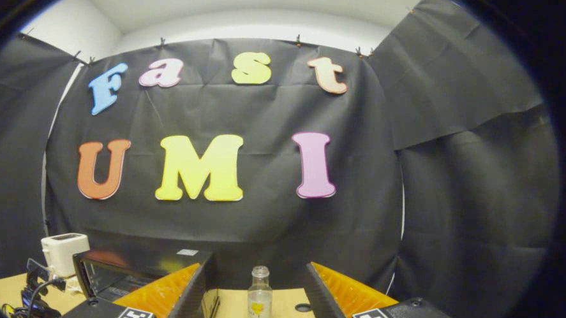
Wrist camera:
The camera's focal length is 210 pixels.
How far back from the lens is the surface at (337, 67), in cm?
The camera is 103.1 cm from the surface at (337, 67).
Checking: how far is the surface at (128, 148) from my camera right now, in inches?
About 27.8 in from the camera.
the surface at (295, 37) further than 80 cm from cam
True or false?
true
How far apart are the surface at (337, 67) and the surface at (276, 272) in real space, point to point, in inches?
46.9 in or so.
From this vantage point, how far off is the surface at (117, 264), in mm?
283 mm from the camera.
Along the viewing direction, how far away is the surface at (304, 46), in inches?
That's 42.5 in.
